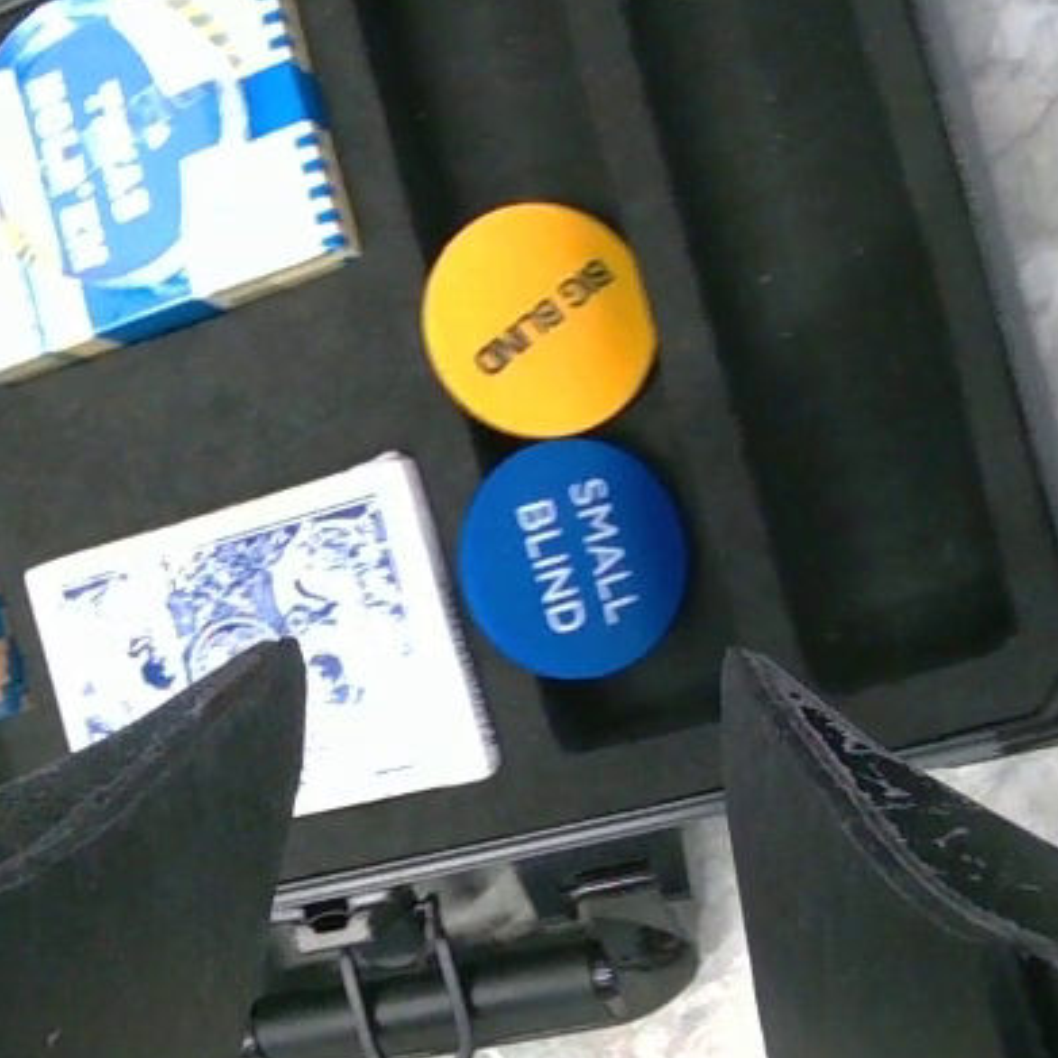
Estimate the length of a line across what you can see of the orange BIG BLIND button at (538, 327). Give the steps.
Actual size ~ 4.7 cm
Edge pixels: (538, 204), (538, 437)
Size in the image = 437 - 204 = 233 px
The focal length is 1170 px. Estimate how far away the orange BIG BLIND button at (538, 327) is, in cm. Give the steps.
Distance from the camera = focal length * actual size / size in the image = 1170 * 4.7 / 233 = 23.6 cm
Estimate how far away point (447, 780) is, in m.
0.23
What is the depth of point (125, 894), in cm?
8.8
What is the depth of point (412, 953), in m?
0.28
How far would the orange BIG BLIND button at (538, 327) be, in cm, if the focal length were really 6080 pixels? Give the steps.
Distance from the camera = focal length * actual size / size in the image = 6080 * 4.7 / 233 = 122.6 cm
